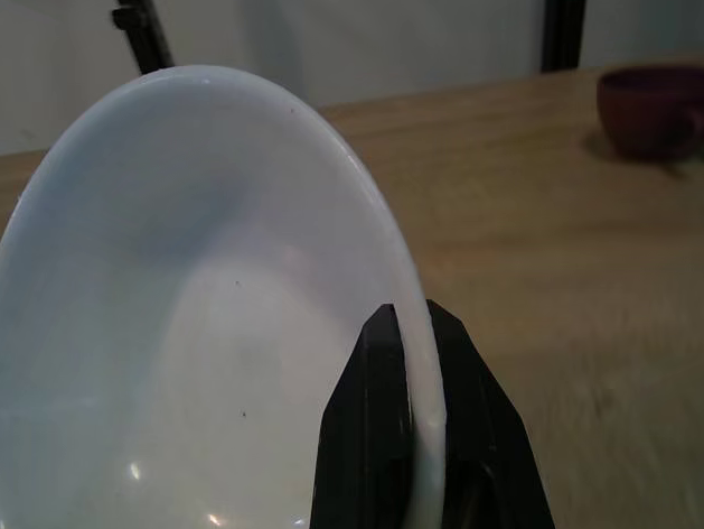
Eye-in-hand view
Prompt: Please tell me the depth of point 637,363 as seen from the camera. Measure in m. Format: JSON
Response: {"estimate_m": 0.219}

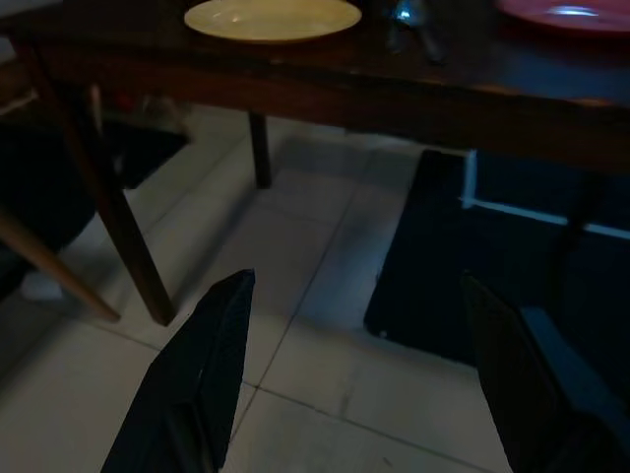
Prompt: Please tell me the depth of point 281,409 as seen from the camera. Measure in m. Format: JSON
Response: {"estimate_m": 0.782}

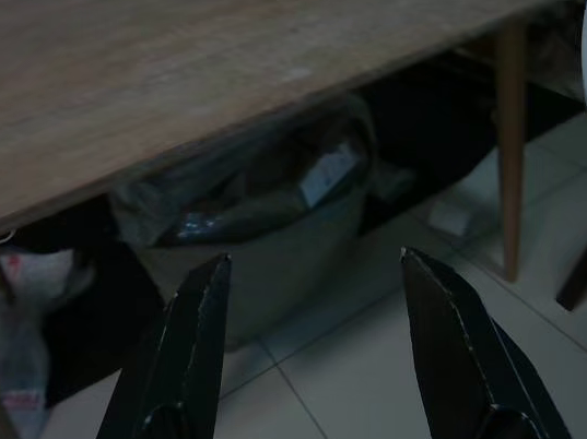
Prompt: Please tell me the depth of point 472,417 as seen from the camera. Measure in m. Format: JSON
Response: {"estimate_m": 0.076}

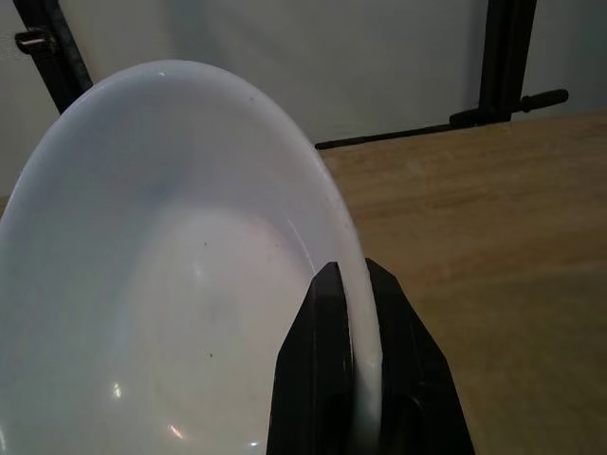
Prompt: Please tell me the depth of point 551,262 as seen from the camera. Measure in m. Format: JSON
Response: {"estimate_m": 0.242}

